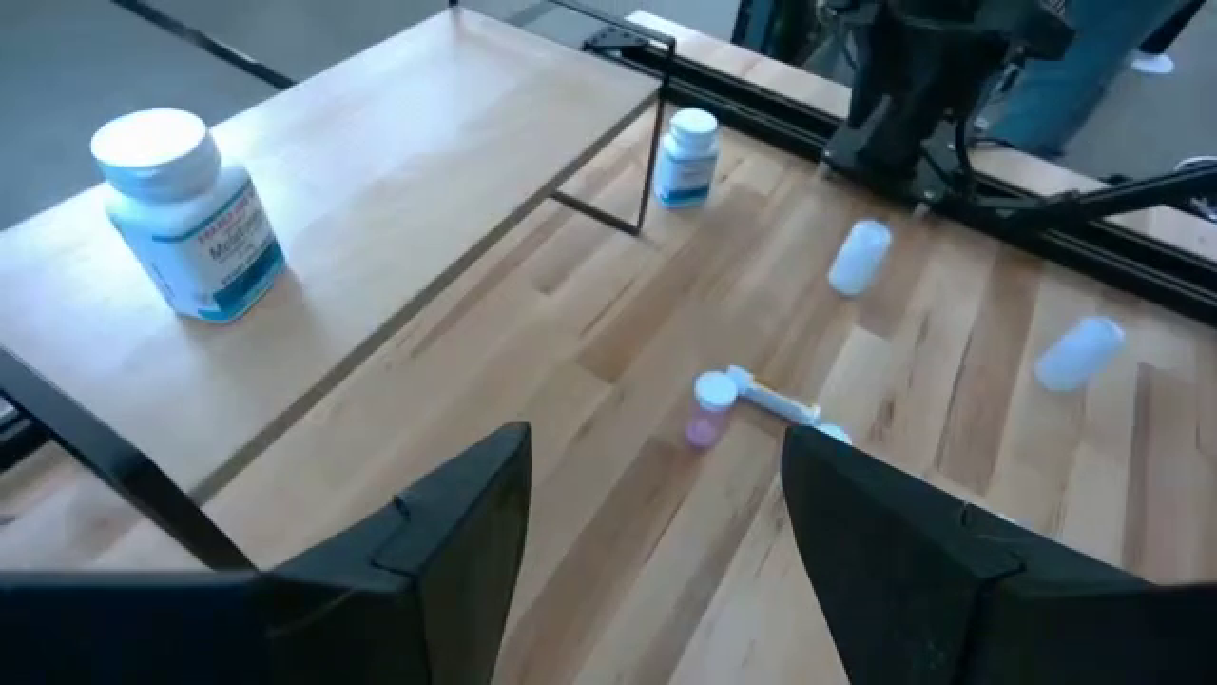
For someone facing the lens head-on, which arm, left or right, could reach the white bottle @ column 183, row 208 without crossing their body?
right
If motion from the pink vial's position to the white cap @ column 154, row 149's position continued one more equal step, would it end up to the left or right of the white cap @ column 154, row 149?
left
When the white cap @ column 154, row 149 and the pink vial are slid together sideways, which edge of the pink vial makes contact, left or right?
left
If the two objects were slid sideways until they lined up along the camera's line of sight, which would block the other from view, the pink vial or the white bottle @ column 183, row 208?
the white bottle
